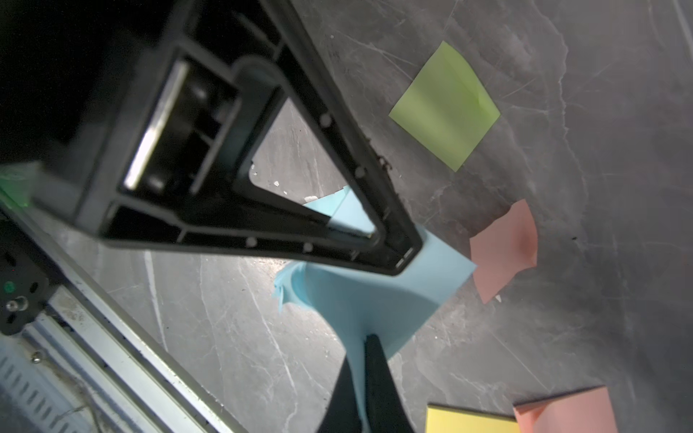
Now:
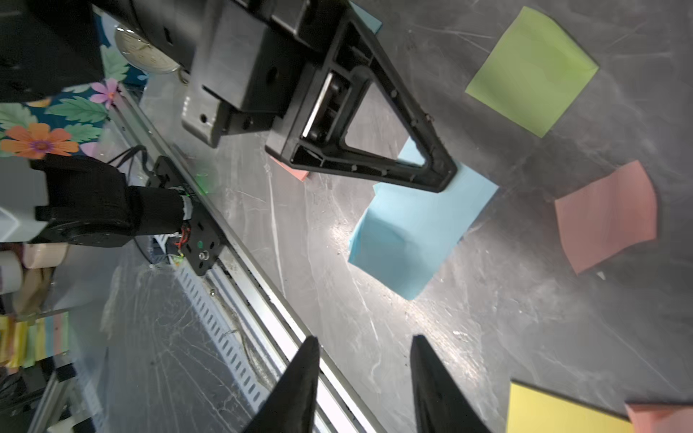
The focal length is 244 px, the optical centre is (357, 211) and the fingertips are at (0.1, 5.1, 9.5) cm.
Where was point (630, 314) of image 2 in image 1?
[517, 330]
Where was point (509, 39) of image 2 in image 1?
[430, 70]
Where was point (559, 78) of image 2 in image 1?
[470, 118]
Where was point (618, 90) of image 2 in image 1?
[513, 136]
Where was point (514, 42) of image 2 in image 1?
[435, 74]
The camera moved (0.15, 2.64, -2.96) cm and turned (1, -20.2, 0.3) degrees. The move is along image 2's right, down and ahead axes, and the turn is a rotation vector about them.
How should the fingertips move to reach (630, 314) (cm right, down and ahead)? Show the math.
In image 1: (517, 330)
Lens distortion: small
Corrected for the turn = (517, 330) rotated by (-1, 20.2, -0.3) degrees = (691, 384)
Parallax in y = 384 - 314 = 70 px
Pixels from centre = 384 - 211 = 173 px
Depth = (focal length * move down - pixels from centre * move ahead) / parallax = (244 * 2.64 - 173 * (-2.96)) / 70 = (644.16 - (-512.08)) / 70 = 1156.24 / 70 = 16.5 cm
Right of the camera ≈ 18.6 cm
Down from the camera ≈ 6.7 cm
Offset = (right, down, depth) - fingertips = (18.6, 6.7, 16.5) - (0.1, 5.1, 9.5) = (18.5, 1.6, 7.0) cm
Between the fingers? no
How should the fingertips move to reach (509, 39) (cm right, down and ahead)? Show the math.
In image 1: (430, 70)
Lens distortion: small
Corrected for the turn = (430, 70) rotated by (-1, 20.2, -0.3) degrees = (537, 48)
Parallax in x = 537 - 509 = 28 px
Pixels from centre = 537 - 357 = 180 px
Depth = (focal length * move right - pixels from centre * move ahead) / parallax = (244 * 0.15 - 180 * (-2.96)) / 28 = (36.6 - (-532.8)) / 28 = 569.4 / 28 = 20.3 cm
Right of the camera ≈ 12.6 cm
Down from the camera ≈ -13.4 cm
Offset = (right, down, depth) - fingertips = (12.6, -13.4, 20.3) - (0.1, 5.1, 9.5) = (12.5, -18.5, 10.8) cm
Between the fingers? no
